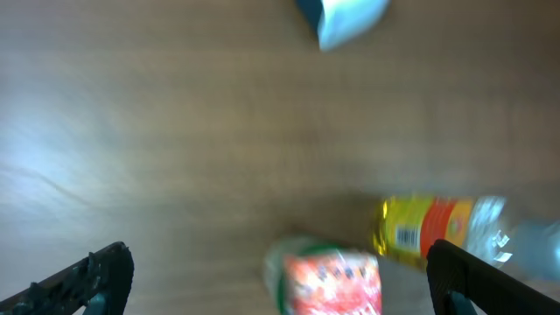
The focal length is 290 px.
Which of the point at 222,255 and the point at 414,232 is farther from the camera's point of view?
the point at 222,255

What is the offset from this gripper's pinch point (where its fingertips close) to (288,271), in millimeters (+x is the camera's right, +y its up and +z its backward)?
(5, -33, -71)

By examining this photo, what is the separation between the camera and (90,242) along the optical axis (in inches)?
9.39

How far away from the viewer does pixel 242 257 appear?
0.847 feet

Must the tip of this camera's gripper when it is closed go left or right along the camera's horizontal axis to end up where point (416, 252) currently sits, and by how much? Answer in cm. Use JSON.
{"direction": "right", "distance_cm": 10.5}

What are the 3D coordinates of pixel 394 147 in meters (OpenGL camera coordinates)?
(0.121, 0.012, -0.303)

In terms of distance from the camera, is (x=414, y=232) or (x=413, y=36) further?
(x=413, y=36)

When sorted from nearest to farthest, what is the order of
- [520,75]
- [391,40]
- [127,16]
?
[127,16] < [391,40] < [520,75]

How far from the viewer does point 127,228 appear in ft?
0.805

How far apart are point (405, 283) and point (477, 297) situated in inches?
9.59

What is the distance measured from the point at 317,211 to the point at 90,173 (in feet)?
0.683

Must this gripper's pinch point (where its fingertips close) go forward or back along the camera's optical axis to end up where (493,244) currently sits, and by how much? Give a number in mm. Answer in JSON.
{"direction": "forward", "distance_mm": 78}

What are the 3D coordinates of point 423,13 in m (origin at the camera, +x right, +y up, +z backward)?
(0.172, 0.174, -0.339)

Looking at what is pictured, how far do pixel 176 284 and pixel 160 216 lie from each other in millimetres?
61

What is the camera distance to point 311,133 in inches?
11.39

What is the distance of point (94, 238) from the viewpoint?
24.0 centimetres

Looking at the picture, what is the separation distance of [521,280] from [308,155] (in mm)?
272

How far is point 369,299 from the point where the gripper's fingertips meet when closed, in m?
0.096

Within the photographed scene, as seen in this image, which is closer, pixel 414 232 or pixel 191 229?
pixel 414 232

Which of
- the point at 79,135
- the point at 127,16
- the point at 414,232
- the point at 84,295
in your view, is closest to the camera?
the point at 84,295

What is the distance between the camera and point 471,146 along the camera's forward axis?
32.0 centimetres

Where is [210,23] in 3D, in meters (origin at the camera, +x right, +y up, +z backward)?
(-0.072, 0.139, -0.290)

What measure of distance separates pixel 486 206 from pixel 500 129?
0.681 feet

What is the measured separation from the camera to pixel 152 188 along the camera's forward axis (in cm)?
25.4

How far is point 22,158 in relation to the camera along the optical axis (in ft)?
0.787

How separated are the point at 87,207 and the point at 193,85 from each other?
144 mm

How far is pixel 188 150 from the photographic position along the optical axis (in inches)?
10.44
